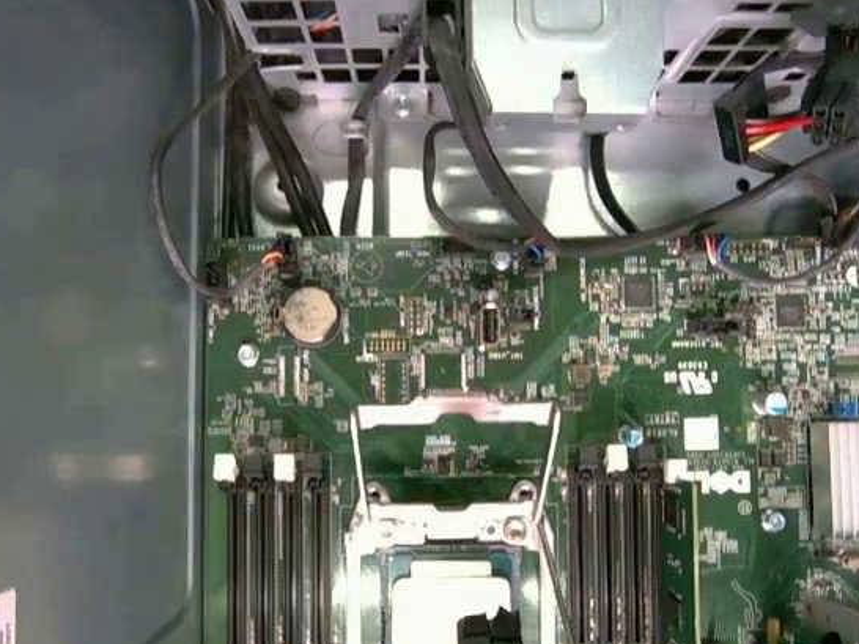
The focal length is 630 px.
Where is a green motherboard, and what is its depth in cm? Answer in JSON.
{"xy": [693, 383], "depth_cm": 23.3}
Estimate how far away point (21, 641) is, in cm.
13.0
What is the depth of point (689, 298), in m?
0.235
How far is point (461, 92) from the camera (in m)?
0.162
